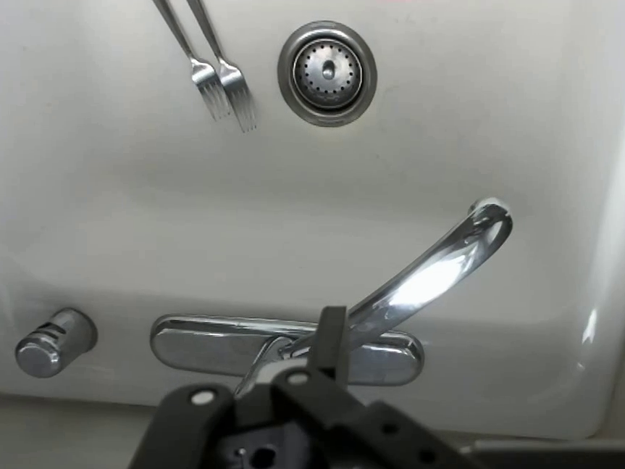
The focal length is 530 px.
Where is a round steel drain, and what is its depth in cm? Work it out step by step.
Position in the image: (325, 59)
Edge pixels: (278, 73), (376, 73)
Size in pixels = 376 - 278 = 98 px
Real size: about 11.3 cm
Distance from the camera = focal length * real size / size in pixels = 530 * 11.3 / 98 = 61.1 cm
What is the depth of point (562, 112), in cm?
59.4
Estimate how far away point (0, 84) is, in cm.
48.2
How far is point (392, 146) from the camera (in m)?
0.64
